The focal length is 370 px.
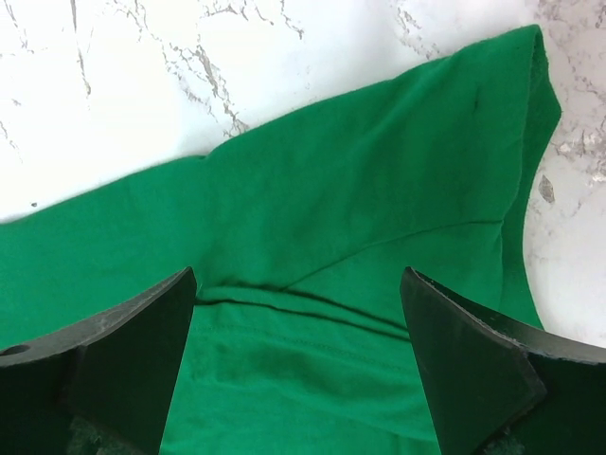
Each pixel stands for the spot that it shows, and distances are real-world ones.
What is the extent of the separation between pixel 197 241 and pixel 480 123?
0.502 ft

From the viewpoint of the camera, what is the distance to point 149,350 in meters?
0.10

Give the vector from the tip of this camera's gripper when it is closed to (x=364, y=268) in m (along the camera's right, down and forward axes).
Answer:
(0.033, -0.001, 0.036)

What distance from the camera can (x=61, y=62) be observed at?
0.21 meters

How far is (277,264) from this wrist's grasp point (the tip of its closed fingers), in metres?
0.05

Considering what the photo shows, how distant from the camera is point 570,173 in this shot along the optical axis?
166 millimetres

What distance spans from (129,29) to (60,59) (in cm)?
4.9

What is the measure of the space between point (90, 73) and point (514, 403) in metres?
0.25

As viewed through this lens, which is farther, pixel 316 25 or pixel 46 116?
pixel 46 116

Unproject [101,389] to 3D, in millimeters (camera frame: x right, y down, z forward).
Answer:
(-44, 35, 81)

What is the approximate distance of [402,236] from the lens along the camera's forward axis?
0.18 meters

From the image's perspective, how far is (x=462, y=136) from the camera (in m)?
0.16

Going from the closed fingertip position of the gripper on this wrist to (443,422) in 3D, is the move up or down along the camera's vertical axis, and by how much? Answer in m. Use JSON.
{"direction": "down", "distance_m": 0.036}

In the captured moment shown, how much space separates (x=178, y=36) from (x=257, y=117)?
6.1 cm

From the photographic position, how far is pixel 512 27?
16.1cm

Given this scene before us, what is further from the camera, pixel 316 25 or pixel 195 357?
pixel 195 357

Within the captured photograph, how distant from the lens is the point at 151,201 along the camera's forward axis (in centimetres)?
20.9

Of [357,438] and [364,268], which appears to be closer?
[364,268]

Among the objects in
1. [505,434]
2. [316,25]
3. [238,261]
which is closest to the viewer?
[505,434]

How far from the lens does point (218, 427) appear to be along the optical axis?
0.23 m

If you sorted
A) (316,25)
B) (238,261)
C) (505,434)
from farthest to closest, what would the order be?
(238,261)
(316,25)
(505,434)

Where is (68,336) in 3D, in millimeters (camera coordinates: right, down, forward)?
(-53, 25, 84)

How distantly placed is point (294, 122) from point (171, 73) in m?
0.07

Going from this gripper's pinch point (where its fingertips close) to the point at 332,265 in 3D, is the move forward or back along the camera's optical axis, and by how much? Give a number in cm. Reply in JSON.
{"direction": "forward", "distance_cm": 4.1}

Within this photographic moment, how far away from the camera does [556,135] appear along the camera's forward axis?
164 millimetres

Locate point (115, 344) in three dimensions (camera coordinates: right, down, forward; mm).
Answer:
(-44, 28, 87)
